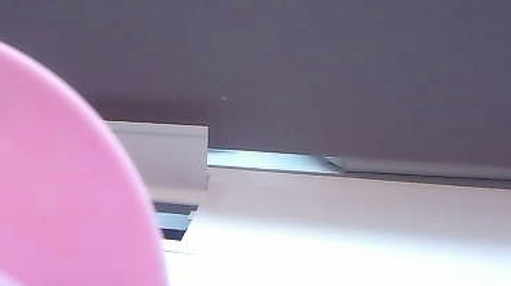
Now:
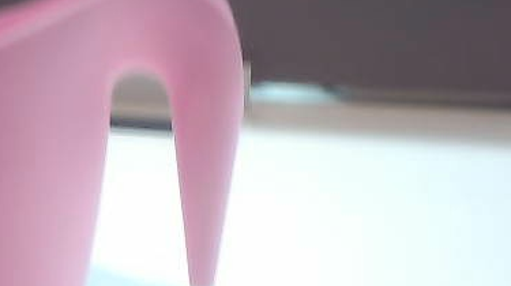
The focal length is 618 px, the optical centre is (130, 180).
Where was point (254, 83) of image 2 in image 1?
[211, 149]
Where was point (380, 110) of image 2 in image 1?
[383, 192]
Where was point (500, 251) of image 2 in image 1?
out of view
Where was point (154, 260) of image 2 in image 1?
out of view
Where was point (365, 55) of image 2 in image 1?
[362, 118]
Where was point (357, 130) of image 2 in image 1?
[355, 226]
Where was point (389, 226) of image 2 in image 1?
out of view
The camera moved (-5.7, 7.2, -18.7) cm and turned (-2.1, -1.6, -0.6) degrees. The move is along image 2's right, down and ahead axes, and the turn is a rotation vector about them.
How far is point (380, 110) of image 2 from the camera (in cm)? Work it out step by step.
Match in image 1: (383, 192)
Lens distortion: small
With the camera's turn undone = (383, 192) rotated by (2.1, 1.6, 0.6) degrees = (403, 172)
Parallax in y = 172 - 110 = 62 px
Pixels from centre = 172 - 180 = -8 px
Depth = (focal length * move down - pixels from centre * move ahead) / parallax = (618 * 7.2 - (-8) * (-18.7)) / 62 = (4449.6 - 149.6) / 62 = 4300 / 62 = 69.4 cm
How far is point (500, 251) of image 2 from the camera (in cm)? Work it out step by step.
Match in image 1: out of view, so can't triangulate
Depth: about 43.1 cm
